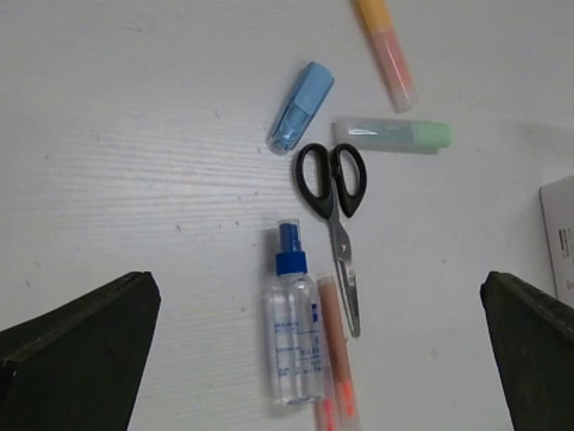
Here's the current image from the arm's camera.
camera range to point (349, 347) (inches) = 16.8
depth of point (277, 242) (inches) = 16.5
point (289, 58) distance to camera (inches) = 18.1
